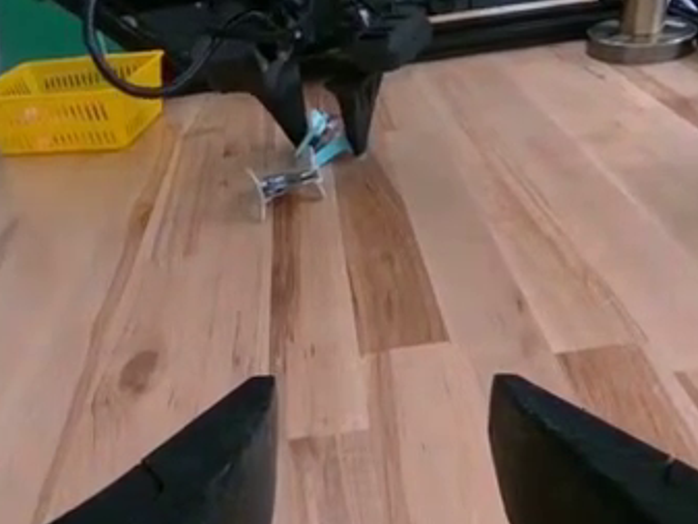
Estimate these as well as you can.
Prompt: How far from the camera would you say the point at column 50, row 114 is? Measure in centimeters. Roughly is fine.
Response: 58

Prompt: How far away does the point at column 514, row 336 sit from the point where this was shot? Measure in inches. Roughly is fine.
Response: 13

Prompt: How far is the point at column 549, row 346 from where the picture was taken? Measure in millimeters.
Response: 313

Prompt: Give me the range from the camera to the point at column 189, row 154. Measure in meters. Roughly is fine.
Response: 0.57

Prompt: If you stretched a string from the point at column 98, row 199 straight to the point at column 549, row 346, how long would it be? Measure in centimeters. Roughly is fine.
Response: 36

